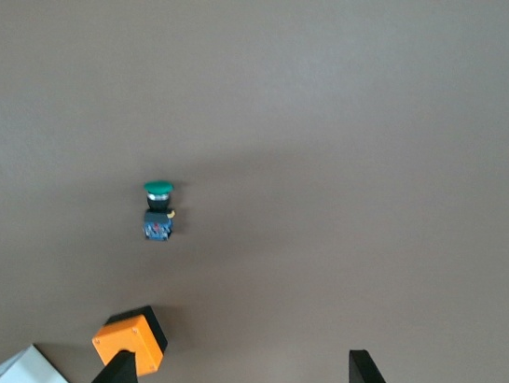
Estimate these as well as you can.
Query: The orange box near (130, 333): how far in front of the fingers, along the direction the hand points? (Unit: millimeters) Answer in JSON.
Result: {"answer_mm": 338}
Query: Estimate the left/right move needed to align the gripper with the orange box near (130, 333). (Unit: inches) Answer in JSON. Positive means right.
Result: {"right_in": -7.1}
